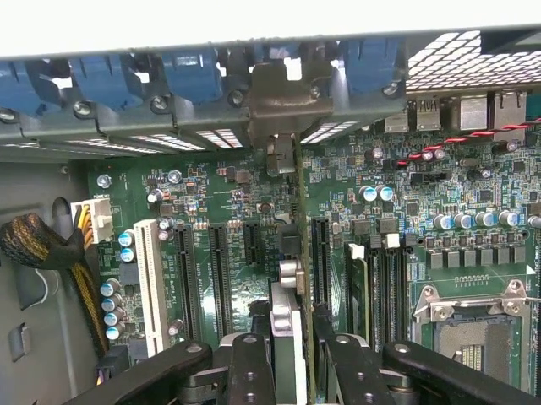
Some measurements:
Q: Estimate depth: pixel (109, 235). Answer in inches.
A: 7.5in
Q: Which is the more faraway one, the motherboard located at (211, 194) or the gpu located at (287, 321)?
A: The motherboard
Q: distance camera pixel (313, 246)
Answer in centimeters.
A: 19.8cm
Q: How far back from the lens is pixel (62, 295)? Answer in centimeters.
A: 17.6cm
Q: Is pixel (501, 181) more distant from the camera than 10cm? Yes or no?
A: Yes
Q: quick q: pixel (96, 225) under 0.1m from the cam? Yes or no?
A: No
